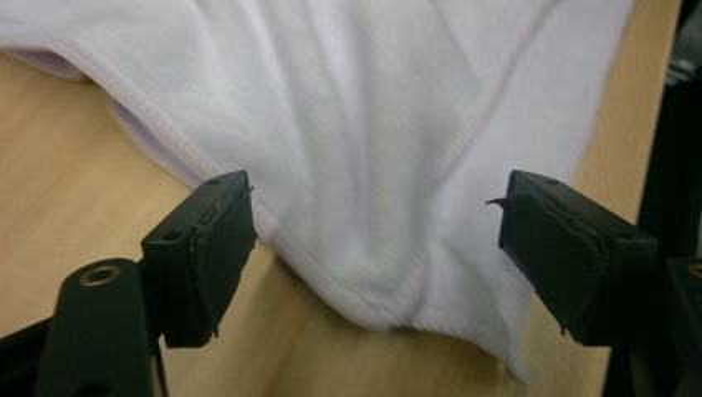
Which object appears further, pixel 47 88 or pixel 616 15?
pixel 616 15

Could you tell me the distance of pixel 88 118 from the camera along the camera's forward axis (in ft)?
0.508

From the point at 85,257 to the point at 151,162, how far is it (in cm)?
4.3

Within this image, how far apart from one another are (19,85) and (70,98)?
0.077 feet

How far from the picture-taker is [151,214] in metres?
0.138

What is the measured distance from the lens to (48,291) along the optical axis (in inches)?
4.94

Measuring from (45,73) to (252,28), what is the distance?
0.314ft

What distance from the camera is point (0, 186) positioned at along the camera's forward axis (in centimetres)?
13.9

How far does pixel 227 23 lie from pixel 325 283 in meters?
0.128

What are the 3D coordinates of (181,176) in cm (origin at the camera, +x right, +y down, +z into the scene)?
(-6.8, -0.9, 14.3)

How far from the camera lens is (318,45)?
16.1 cm

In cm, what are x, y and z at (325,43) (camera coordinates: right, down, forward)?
(-1.2, -7.0, 16.2)

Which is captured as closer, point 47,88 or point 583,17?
point 47,88

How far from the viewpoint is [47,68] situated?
6.31 inches

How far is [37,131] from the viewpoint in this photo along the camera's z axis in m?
0.151

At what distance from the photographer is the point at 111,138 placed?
0.497 ft
